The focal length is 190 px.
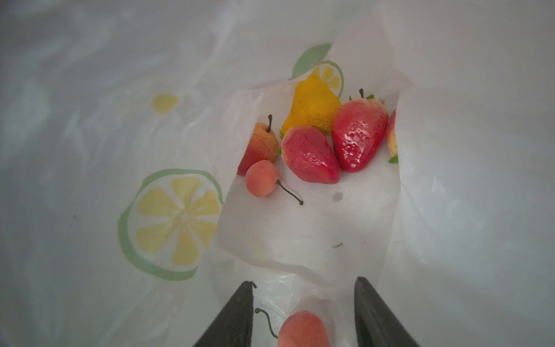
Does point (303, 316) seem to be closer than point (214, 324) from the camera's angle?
No

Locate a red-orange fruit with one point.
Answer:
(259, 144)

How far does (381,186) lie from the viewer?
18.5cm

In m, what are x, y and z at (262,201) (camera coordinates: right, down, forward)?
(-0.021, 0.027, 0.224)

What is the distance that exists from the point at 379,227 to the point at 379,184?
0.037 meters

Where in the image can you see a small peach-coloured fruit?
(303,328)

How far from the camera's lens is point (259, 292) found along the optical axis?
172 mm

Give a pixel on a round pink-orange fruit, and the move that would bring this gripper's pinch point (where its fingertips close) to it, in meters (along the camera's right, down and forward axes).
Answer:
(261,178), offset (-0.026, -0.048, 0.116)

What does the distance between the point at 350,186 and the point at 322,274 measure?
83mm

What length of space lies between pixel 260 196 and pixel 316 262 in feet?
0.280

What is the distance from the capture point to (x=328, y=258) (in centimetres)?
17.5

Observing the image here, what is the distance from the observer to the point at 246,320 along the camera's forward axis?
0.266 feet

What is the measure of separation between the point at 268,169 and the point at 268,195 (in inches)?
1.19

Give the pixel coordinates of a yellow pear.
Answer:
[312, 104]

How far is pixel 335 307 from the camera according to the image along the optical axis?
154mm

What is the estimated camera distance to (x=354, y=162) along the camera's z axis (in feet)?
0.630

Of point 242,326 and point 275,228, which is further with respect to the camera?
point 275,228

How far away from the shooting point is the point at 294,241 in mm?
192

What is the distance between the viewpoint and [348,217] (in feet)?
0.613

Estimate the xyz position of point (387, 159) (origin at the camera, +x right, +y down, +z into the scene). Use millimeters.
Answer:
(107, -16, 196)

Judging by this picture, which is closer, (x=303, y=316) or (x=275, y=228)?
(x=303, y=316)
